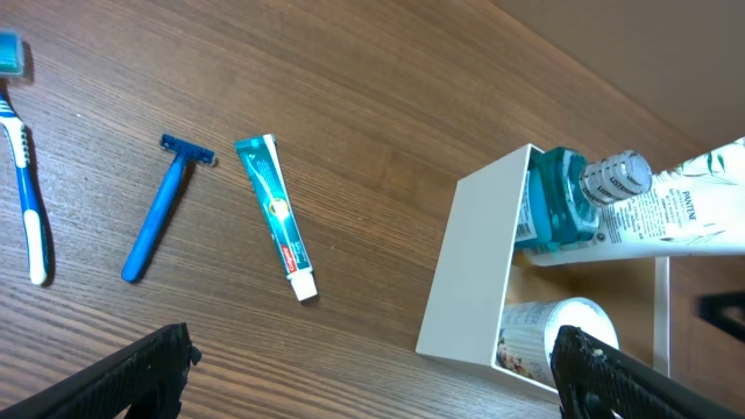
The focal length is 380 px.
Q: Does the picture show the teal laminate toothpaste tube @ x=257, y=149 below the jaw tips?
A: No
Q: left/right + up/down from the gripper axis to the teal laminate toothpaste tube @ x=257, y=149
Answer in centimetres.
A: 9.7 centimetres left; 2.2 centimetres down
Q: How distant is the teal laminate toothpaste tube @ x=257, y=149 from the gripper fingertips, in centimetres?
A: 25.8 centimetres
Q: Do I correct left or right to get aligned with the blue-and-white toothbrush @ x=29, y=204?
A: Left
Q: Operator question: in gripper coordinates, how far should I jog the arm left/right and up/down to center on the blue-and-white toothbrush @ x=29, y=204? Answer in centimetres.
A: 22.7 centimetres left; 3.3 centimetres down
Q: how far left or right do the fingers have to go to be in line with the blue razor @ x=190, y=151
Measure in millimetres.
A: 143 millimetres left
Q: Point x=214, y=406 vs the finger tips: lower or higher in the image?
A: Lower
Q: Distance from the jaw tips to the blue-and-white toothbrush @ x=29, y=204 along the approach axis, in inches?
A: 6.0 inches
